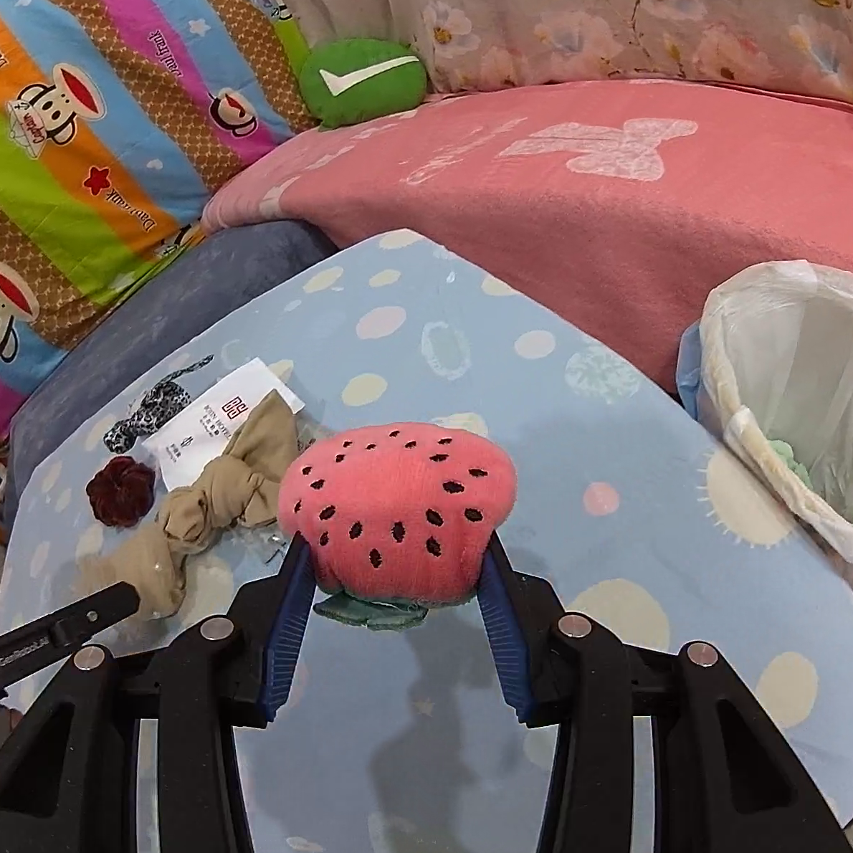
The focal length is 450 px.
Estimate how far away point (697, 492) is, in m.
0.18
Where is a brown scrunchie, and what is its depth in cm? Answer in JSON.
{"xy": [119, 494], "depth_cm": 31.7}
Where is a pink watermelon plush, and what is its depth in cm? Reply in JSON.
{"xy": [398, 510], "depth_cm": 10.8}
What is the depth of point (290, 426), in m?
0.27
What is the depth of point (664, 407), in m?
0.22
